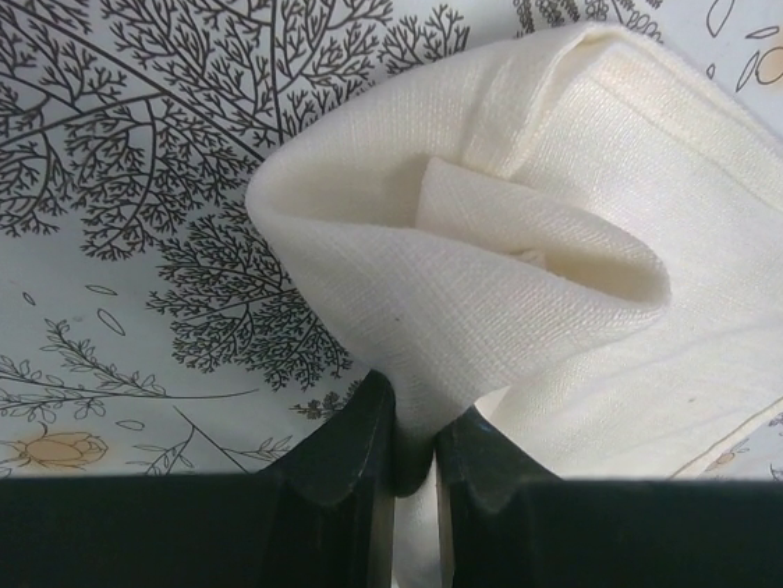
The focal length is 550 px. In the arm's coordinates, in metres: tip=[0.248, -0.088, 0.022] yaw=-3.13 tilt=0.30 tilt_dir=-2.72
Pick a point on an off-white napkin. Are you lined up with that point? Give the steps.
Off-white napkin: at (545, 216)
Where the gripper would land: (408, 356)
Error right in the image ≈ 0.032 m
Error up in the image ≈ 0.045 m
Image right, in the arm's axes = (cos(yaw), sin(yaw)) = (cos(-3.13), sin(-3.13)) = (-1.000, -0.012)
Image up, in the arm's axes = (-sin(yaw), cos(yaw)) = (0.012, -1.000)
Move = error right · image right + error up · image up = 0.032 · (-1.000, -0.012) + 0.045 · (0.012, -1.000) = (-0.031, -0.045) m
Goal = tip + move = (0.248, -0.088) + (-0.031, -0.045) = (0.217, -0.133) m
Distance to move = √((-0.031)² + (-0.045)²) = 0.055 m
Lined up (within 0.02 m)? 0.055 ≥ 0.02, so no
